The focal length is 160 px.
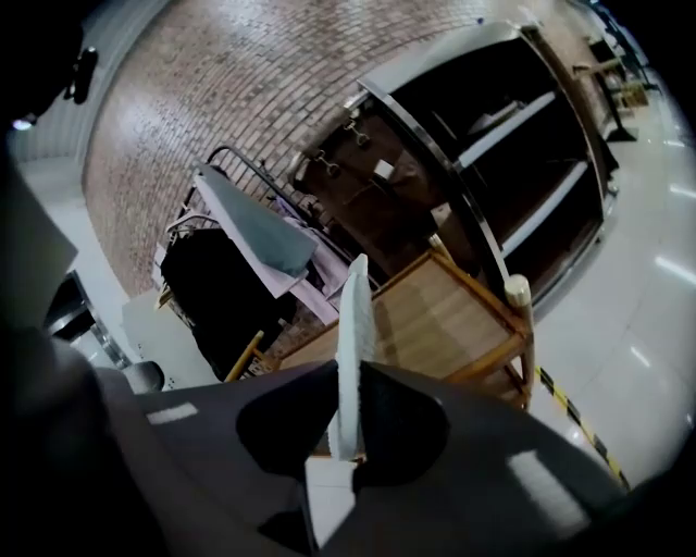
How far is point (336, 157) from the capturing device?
35.0 centimetres

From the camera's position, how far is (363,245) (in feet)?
1.579

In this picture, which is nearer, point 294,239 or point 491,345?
point 491,345

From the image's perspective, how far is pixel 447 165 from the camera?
0.309 m

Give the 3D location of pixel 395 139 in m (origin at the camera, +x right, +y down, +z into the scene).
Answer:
(0.116, -0.346, 0.331)

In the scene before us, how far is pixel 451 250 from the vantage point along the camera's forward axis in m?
0.408

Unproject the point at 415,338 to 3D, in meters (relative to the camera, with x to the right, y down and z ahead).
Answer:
(0.100, 0.091, 0.225)

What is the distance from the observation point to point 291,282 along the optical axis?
44.9cm

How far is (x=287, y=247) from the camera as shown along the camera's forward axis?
40.8cm

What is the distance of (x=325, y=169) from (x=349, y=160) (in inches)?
2.51

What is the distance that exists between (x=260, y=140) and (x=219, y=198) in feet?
1.911

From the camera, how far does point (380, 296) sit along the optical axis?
15.66 inches

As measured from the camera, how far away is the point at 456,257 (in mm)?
415

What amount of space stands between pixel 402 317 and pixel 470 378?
0.538ft

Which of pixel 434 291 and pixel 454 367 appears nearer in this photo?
pixel 454 367

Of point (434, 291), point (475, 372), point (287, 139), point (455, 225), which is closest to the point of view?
point (475, 372)

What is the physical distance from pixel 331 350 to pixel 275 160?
91.5 centimetres
